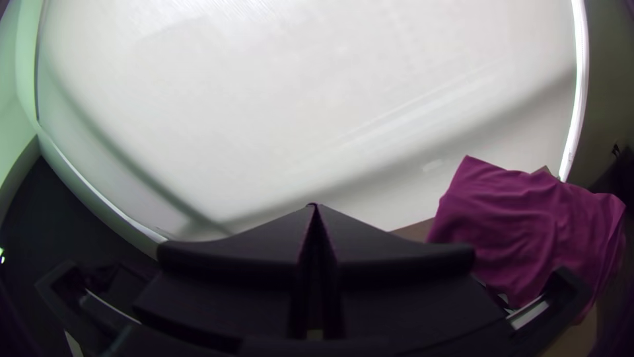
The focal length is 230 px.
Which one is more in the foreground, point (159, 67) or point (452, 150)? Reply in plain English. That's point (159, 67).
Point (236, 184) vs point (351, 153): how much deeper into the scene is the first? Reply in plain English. About 9.7 cm.
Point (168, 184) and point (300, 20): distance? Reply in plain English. roughly 64.6 cm
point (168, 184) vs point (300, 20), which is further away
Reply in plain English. Point (168, 184) is the farther one.
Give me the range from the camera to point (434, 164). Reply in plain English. 51.8 cm.
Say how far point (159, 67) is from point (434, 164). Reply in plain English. roughly 67.9 cm
